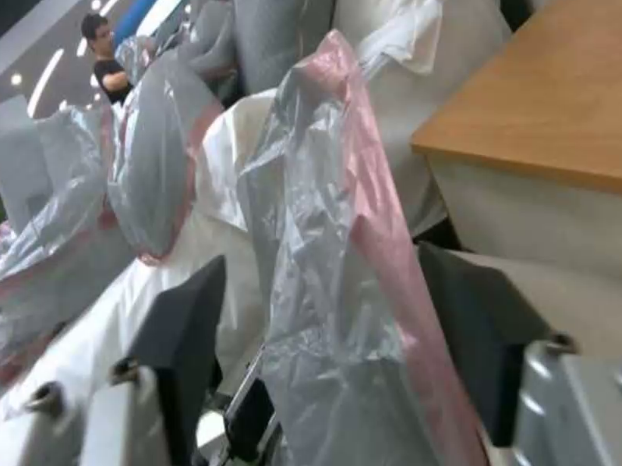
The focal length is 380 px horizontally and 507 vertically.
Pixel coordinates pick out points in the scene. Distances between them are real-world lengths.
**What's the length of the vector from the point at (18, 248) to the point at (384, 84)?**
729 mm.

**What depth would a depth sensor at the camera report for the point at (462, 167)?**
502 mm.

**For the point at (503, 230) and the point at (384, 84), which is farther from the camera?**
The point at (384, 84).

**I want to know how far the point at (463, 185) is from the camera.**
524 mm.

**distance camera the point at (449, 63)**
667 mm.

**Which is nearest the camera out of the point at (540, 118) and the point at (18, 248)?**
The point at (540, 118).

